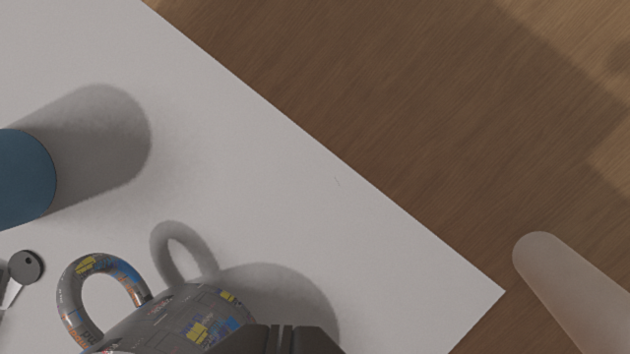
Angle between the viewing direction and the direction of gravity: 11 deg
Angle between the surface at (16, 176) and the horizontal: 90 deg
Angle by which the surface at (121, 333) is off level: 90 deg
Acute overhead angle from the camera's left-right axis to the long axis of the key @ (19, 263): 54 deg
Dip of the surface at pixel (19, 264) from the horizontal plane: 0 deg
